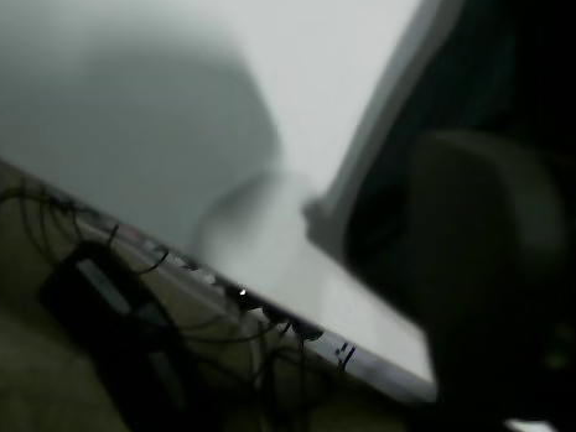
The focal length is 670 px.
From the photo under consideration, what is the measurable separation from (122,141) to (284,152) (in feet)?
0.130

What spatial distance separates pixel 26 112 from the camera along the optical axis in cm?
16.1

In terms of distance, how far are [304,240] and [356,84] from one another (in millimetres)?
39

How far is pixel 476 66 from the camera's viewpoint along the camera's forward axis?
0.161 meters

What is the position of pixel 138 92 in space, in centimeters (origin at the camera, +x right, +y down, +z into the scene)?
(-3.7, -3.1, 16.2)

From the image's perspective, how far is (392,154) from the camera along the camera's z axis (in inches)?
6.36

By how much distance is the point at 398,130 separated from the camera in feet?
0.530

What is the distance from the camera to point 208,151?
0.161m

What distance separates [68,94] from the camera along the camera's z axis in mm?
161

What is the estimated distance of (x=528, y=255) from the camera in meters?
0.076

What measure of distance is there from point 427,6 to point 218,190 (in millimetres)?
66

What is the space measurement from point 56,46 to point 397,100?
84mm

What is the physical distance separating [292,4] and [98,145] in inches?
2.30

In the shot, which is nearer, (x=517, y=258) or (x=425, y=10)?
(x=517, y=258)

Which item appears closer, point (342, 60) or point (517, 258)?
point (517, 258)

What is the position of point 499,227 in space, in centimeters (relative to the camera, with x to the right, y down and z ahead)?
(2.4, 0.1, 8.1)

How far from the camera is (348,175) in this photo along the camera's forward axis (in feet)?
0.530

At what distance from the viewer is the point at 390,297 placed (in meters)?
0.161

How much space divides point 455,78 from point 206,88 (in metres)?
0.059

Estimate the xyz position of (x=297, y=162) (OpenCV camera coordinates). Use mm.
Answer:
(2, -13, 161)
